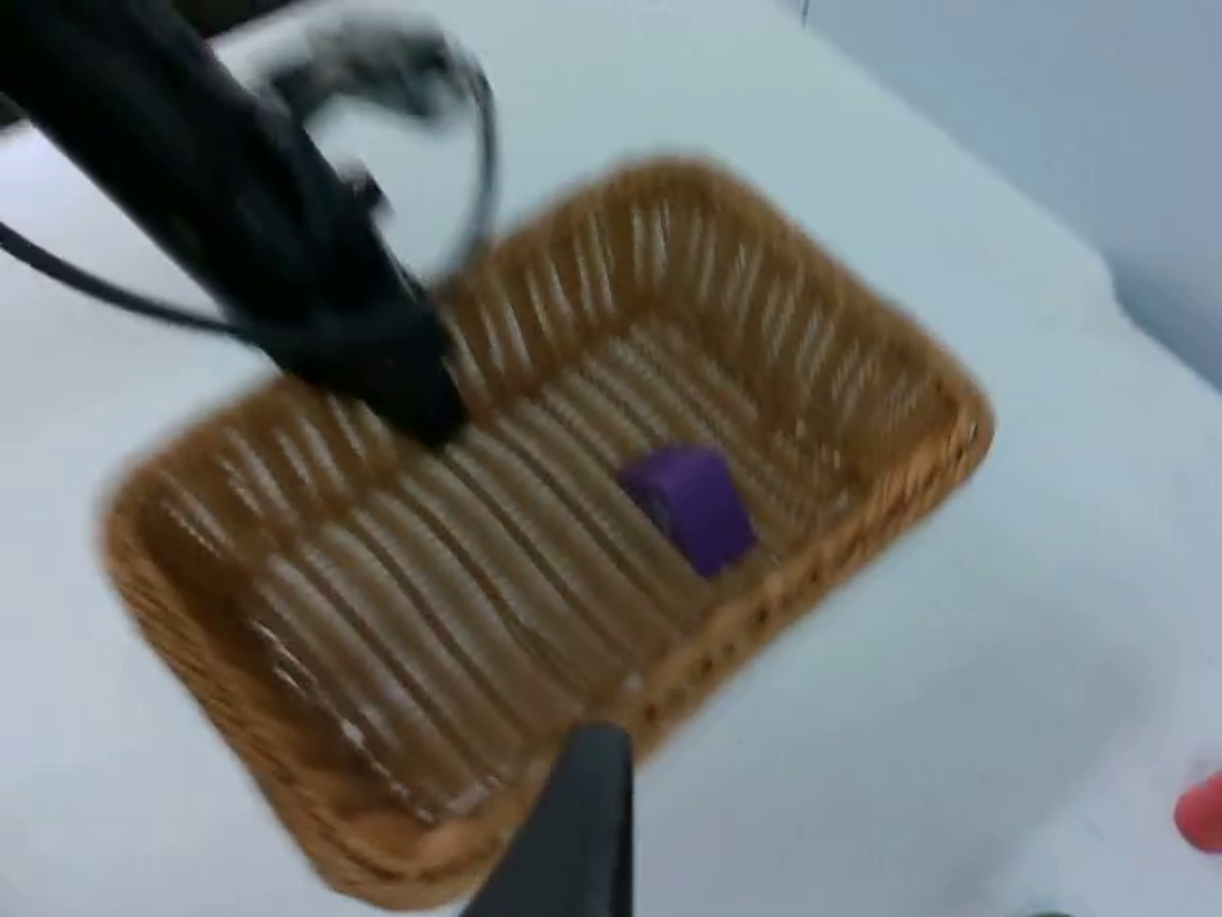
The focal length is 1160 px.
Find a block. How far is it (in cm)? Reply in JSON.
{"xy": [688, 499], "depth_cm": 55.2}
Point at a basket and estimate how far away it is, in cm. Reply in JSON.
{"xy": [917, 383], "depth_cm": 51.9}
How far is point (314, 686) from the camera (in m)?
0.54
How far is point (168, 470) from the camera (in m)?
0.49
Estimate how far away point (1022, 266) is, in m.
0.72
